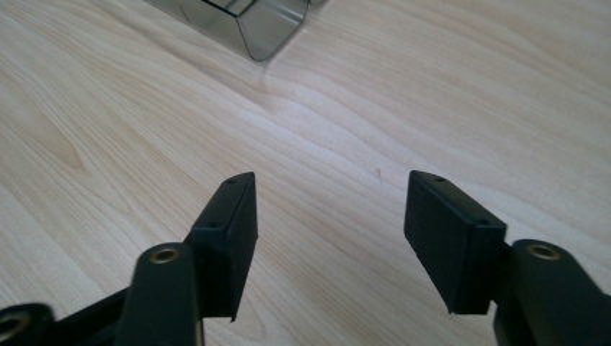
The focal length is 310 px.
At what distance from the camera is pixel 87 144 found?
0.20 metres

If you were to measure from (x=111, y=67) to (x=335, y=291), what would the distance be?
0.727 ft

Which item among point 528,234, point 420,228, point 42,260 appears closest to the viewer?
point 420,228

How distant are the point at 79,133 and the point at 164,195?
83 millimetres

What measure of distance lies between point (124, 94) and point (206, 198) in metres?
0.10

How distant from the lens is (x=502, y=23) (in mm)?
206

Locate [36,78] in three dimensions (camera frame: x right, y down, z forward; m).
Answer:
(-0.201, -0.071, 0.233)

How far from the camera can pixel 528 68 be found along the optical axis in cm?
19.1

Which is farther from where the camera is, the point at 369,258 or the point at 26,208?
the point at 26,208

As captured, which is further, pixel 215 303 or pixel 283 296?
pixel 283 296

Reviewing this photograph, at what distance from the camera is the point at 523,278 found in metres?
0.06

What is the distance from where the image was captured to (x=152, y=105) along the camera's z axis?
212 millimetres

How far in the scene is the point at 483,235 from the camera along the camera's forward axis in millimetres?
69

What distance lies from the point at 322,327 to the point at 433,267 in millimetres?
85

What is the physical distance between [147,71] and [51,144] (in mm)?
80

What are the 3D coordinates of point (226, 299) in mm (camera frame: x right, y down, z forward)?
(-18, 29, 73)

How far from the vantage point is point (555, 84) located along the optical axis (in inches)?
7.28

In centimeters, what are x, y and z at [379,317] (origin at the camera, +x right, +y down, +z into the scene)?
(3.6, 6.9, 14.9)

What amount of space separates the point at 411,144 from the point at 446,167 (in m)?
0.02

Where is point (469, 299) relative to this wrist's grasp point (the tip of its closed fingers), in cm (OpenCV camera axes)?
(3.0, 2.4, -3.8)

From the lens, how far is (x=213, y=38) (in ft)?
0.73

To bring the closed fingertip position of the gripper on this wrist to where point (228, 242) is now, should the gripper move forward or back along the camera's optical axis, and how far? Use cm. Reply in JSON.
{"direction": "back", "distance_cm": 4.3}

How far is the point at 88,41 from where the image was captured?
9.55 inches

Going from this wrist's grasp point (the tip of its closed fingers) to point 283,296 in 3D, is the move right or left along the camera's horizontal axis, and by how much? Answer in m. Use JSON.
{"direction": "left", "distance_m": 0.020}

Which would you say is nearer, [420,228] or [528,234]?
[420,228]

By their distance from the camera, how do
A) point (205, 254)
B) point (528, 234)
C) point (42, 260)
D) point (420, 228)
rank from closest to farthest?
point (205, 254), point (420, 228), point (528, 234), point (42, 260)

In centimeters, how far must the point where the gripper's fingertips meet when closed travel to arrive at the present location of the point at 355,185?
6.5
